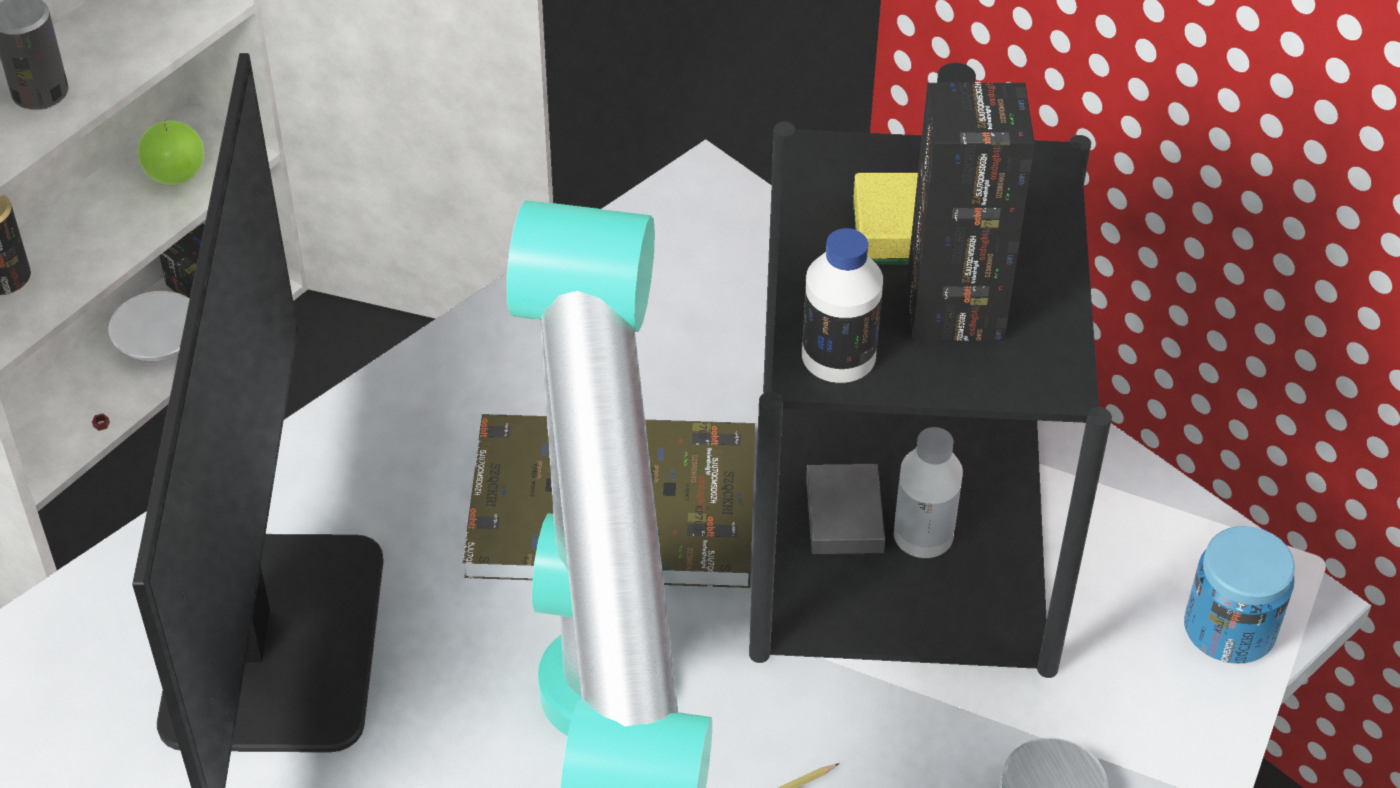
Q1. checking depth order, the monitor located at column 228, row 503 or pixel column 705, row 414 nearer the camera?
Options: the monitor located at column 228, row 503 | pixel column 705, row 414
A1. the monitor located at column 228, row 503

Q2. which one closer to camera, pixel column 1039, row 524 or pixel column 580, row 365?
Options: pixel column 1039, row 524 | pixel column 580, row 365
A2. pixel column 580, row 365

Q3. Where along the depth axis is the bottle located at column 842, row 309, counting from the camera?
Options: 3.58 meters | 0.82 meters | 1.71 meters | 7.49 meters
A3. 1.71 meters

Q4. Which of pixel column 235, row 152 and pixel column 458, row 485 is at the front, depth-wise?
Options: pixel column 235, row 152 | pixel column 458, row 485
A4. pixel column 235, row 152

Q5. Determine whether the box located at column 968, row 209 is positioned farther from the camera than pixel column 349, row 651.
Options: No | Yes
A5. No

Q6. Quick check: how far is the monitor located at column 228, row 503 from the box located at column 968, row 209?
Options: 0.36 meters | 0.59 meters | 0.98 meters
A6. 0.59 meters

